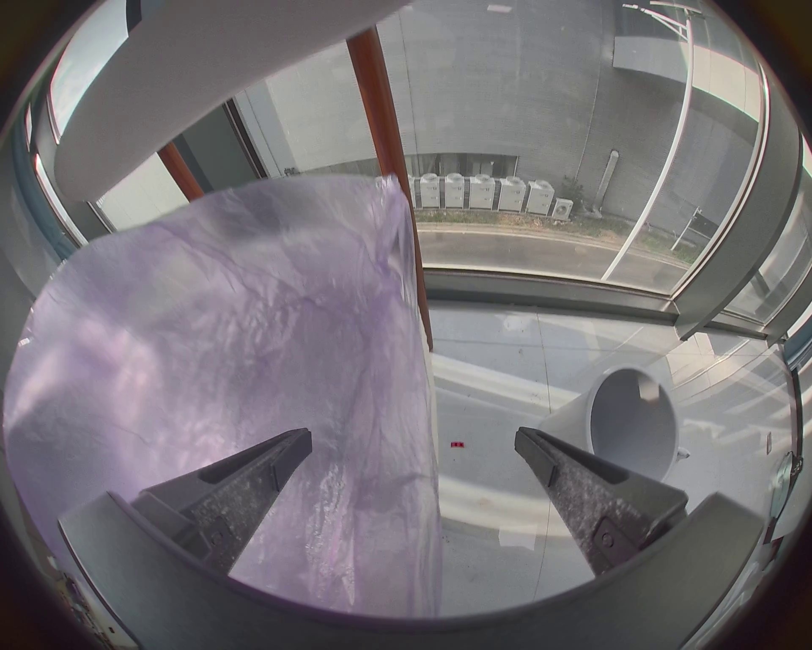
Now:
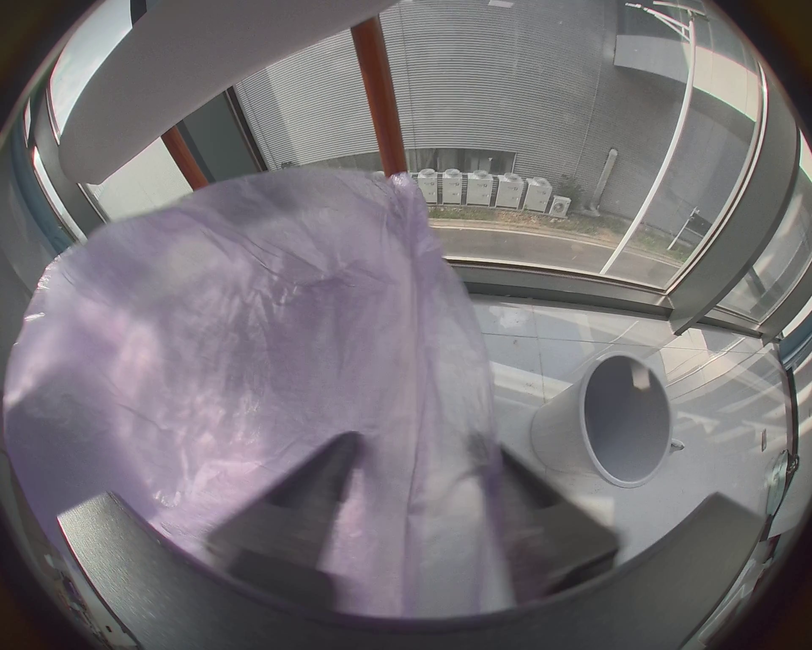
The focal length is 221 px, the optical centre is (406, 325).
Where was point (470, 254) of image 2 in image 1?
[473, 261]
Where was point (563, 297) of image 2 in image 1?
[568, 303]
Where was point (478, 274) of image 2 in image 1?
[483, 283]
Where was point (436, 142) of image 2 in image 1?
[438, 147]
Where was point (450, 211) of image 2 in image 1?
[453, 215]
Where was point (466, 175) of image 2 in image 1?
[468, 179]
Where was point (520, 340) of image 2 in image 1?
[525, 349]
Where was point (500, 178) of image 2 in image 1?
[502, 181]
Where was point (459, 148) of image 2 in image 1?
[461, 152]
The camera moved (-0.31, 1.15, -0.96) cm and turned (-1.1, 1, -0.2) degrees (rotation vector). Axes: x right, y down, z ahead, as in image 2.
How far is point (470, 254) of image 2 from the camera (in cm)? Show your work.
Match in image 1: (473, 261)
Lens distortion: small
Without the rotation = (473, 261) rotated by (1.1, -1, 0.2) degrees = (469, 257)
Shift in y = 257 - 254 = 3 px, too small to triangulate
Depth ≈ 64.0 cm
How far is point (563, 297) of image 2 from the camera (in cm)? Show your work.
Match in image 1: (568, 303)
Lens distortion: too large to triangulate
Depth ≈ 60.1 cm
